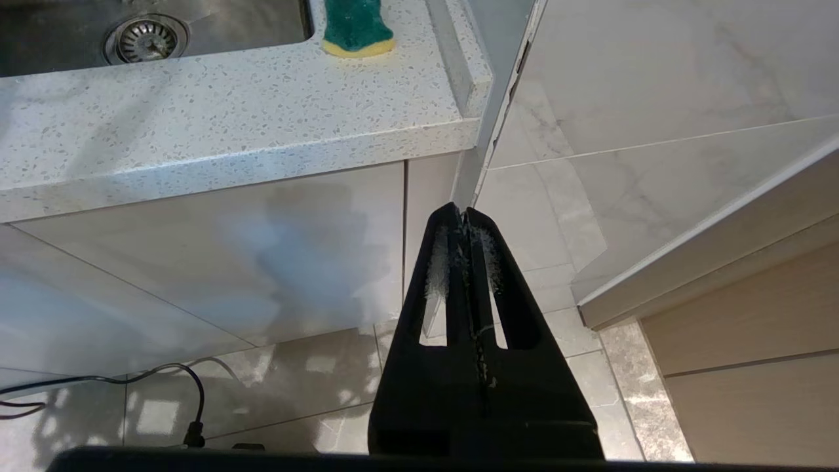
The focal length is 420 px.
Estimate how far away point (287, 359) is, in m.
0.947
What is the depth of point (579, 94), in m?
0.274
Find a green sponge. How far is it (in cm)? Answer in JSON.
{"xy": [356, 37], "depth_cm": 31.1}
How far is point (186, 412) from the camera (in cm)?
90.5
